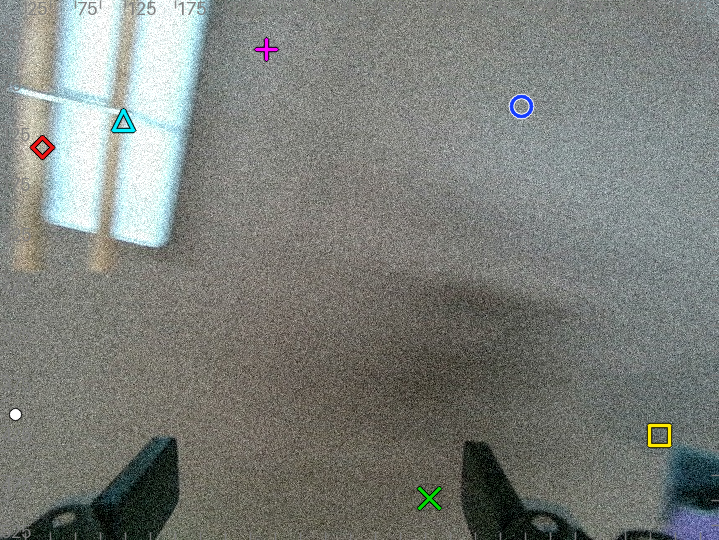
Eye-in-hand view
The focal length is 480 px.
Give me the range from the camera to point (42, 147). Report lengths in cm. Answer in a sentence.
Point (42, 147) is at a depth of 32.2 cm.
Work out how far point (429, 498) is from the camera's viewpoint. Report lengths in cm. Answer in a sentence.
Point (429, 498) appears at a camera distance of 59.5 cm.
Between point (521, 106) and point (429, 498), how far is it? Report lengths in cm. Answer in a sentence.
The distance separating point (429, 498) and point (521, 106) is roughly 46.5 cm.
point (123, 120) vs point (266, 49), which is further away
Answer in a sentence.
Ranking point (123, 120) and point (266, 49) by depth, the farther comes out as point (266, 49).
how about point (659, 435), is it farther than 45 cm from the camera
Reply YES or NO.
YES
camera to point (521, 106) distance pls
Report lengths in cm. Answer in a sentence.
The distance between the lens and point (521, 106) is 47.3 cm.
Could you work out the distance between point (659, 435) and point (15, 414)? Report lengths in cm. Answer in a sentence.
The distance from point (659, 435) to point (15, 414) is 76.1 cm.
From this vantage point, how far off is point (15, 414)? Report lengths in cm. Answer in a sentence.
In this image, the depth of point (15, 414) is roughly 49.6 cm.
